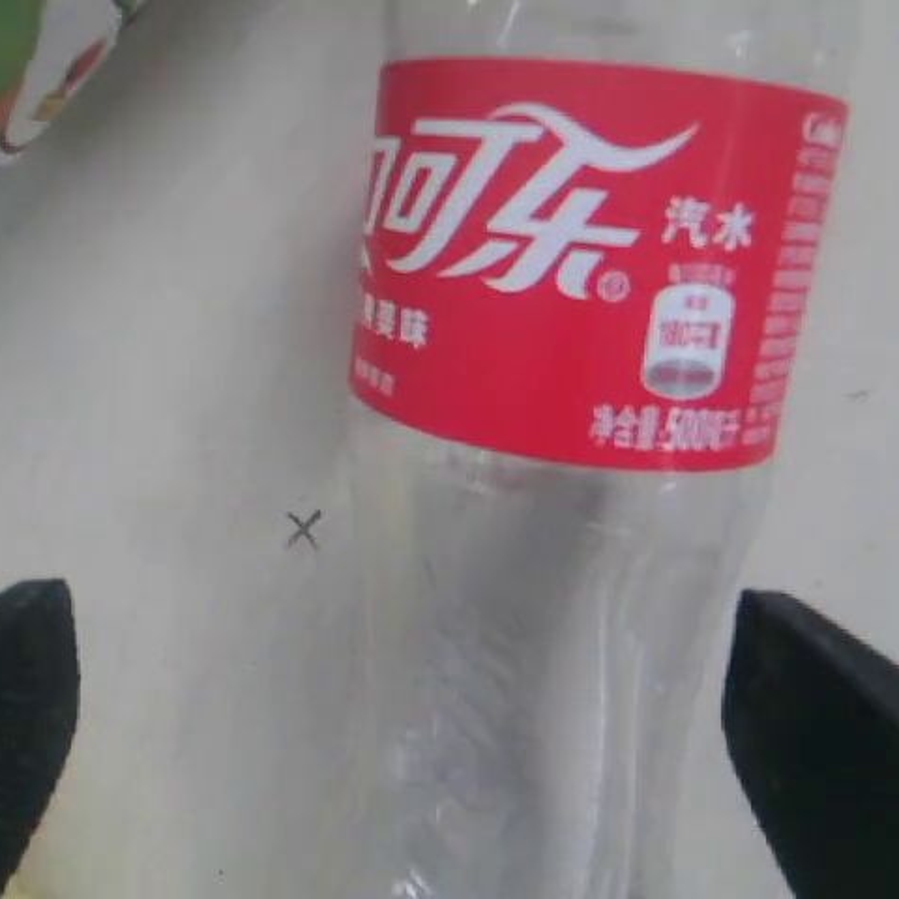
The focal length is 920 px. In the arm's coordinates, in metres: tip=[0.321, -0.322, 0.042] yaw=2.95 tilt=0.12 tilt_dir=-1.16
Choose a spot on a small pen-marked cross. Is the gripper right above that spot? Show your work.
Small pen-marked cross: at (304, 530)
Where the gripper would land: (431, 498)
Gap right in the image ≈ -0.025 m
Gap up in the image ≈ -0.008 m
Image right, in the arm's axes = (cos(yaw), sin(yaw)) = (cos(2.95), sin(2.95)) = (-0.982, 0.190)
Image up, in the arm's axes = (-sin(yaw), cos(yaw)) = (-0.190, -0.982)
Move = gap right · image right + gap up · image up = -0.025 · (-0.982, 0.190) + (-0.008) · (-0.190, -0.982) = (0.026, 0.003) m
Goal = tip + move = (0.321, -0.322) + (0.026, 0.003) = (0.347, -0.319) m
Distance to move = √(0.026² + 0.003²) = 0.026 m
Lined up (within 0.02 m)? 0.026 ≥ 0.02, so no
